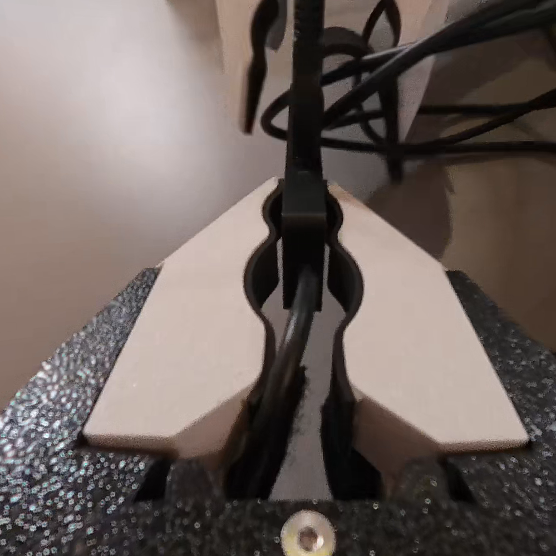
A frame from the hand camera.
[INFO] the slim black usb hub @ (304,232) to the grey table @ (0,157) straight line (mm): 262
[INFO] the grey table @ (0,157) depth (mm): 286
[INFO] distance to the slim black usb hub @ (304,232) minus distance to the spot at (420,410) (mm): 39
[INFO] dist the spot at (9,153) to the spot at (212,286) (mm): 262
